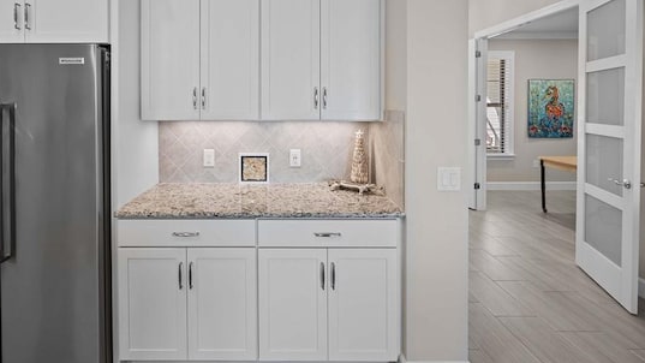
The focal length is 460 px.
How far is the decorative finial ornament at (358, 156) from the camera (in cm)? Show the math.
Edges: (359, 129), (359, 183)
Real span: about 36.4 cm
Span in the image = 183 - 129 = 54 px
Distance = focal length * real span / span in the image = 460 * 36.4 / 54 = 310.1 cm
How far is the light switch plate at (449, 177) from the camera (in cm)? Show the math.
Edges: (437, 179), (461, 179)
Real span: about 12.6 cm
Span in the image = 461 - 437 = 24 px
Distance = focal length * real span / span in the image = 460 * 12.6 / 24 = 241.5 cm
